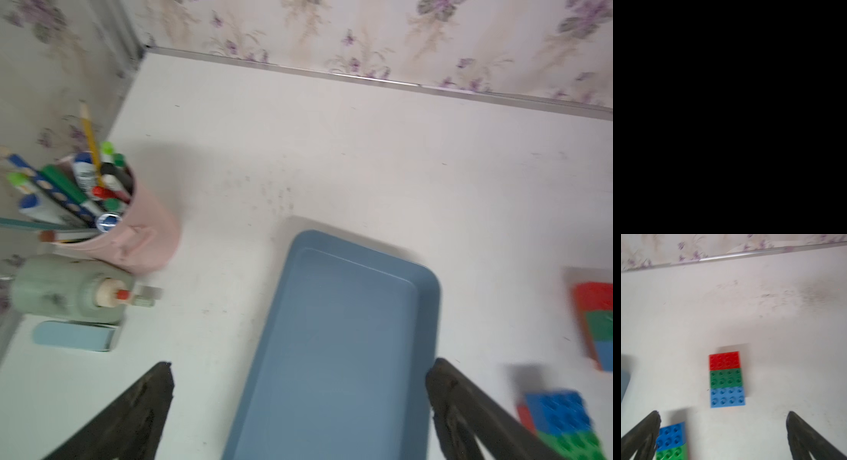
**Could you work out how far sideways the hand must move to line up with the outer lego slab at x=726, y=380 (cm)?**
1.1 centimeters right

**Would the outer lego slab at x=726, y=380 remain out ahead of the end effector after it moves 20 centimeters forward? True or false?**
false

